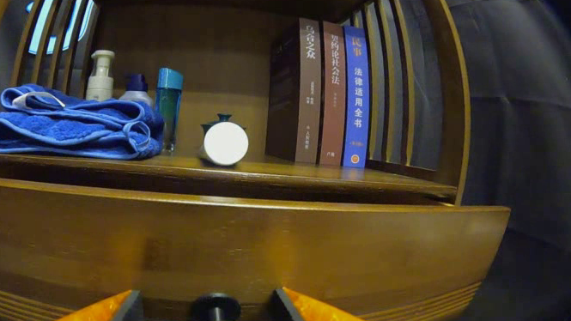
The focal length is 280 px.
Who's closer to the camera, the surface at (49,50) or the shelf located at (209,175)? shelf located at (209,175)
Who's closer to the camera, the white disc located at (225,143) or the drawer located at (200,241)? drawer
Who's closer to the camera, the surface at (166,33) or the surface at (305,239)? surface at (305,239)
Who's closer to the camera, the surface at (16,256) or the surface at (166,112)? surface at (16,256)
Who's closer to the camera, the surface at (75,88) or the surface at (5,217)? surface at (5,217)
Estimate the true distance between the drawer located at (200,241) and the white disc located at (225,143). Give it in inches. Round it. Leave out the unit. 5
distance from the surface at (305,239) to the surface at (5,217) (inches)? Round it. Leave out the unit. 6
